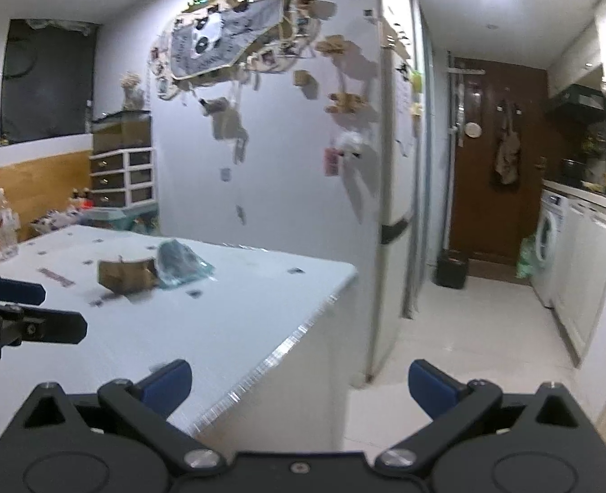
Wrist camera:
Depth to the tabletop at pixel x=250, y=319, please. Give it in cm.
approximately 44.4 centimeters
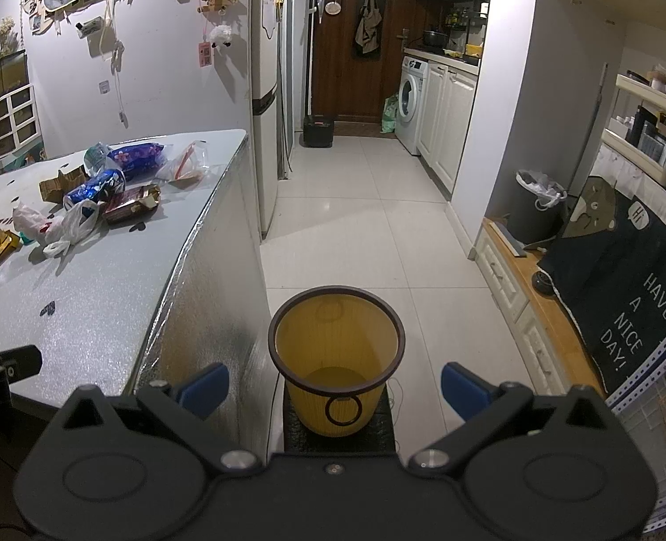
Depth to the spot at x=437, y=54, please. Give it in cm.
approximately 193.3 centimeters
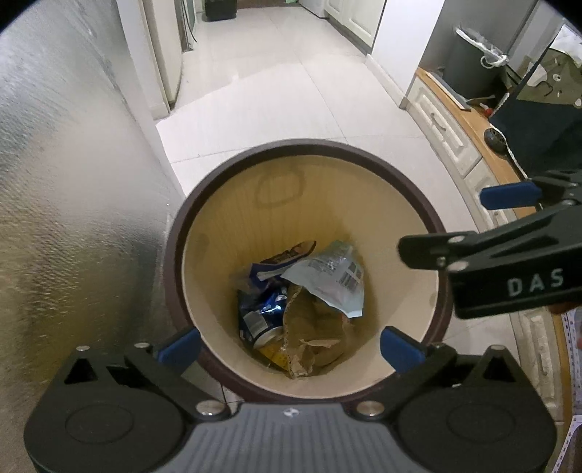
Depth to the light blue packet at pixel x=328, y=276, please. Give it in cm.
approximately 33.9 centimeters
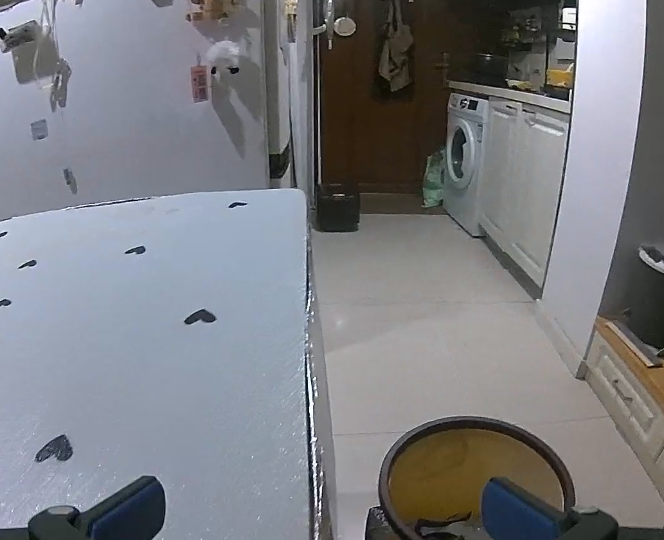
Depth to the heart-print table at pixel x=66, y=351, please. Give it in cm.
approximately 35.1 centimeters
